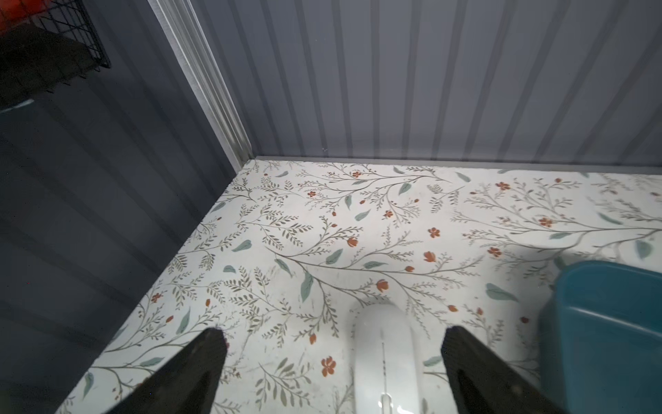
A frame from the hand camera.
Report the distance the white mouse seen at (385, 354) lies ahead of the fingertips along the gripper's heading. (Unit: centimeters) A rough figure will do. Around 7 cm forward.
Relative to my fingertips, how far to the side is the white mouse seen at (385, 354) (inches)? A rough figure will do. I'd say 2 in right.
